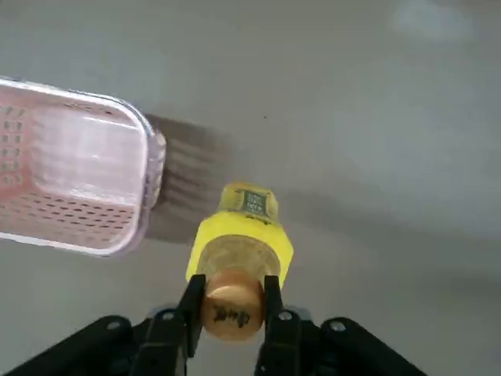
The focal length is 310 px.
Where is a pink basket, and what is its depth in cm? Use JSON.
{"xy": [82, 157], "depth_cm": 52.5}
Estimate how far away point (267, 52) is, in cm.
51.0
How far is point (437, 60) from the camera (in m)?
0.519
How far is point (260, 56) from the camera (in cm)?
51.1
